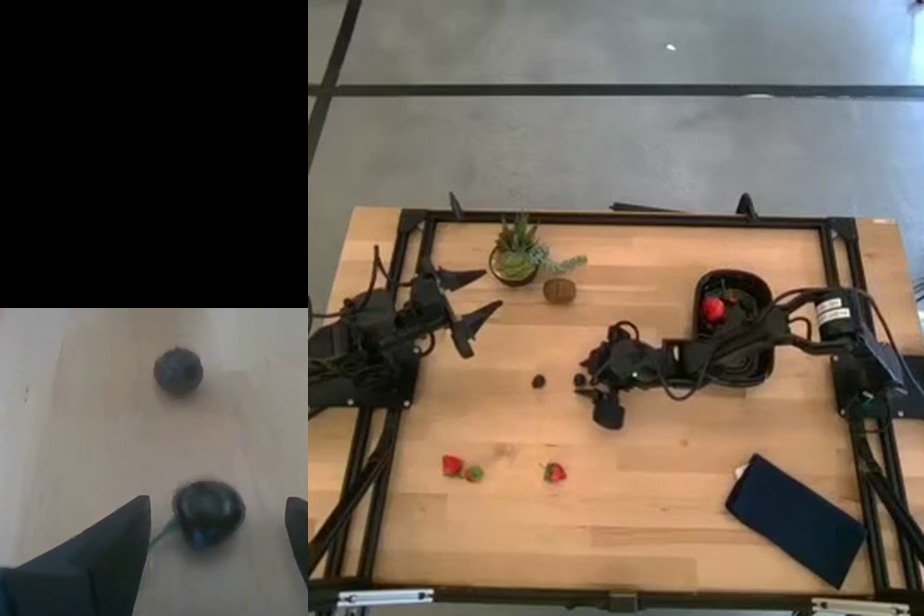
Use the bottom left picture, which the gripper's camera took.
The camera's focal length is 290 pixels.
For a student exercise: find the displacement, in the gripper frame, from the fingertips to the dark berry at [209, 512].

Should be 0.4 centimeters to the left, 0.9 centimeters up and 1.3 centimeters back.

